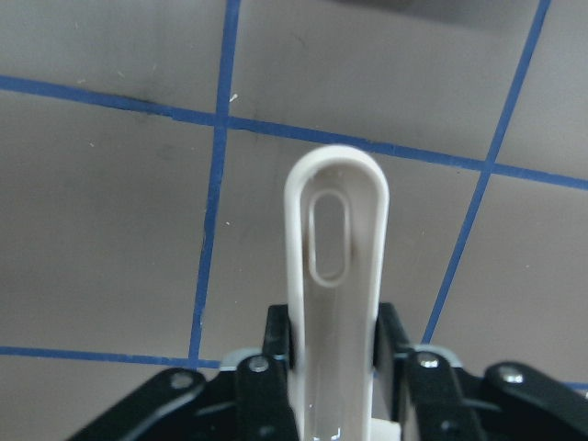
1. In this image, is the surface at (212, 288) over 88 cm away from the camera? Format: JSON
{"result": false}
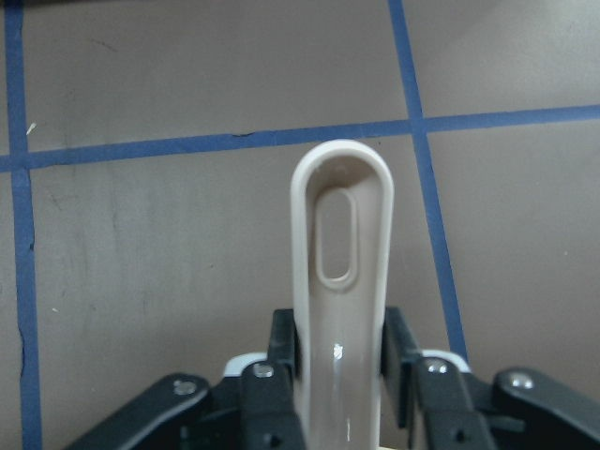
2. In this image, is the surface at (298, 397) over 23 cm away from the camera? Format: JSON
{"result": false}
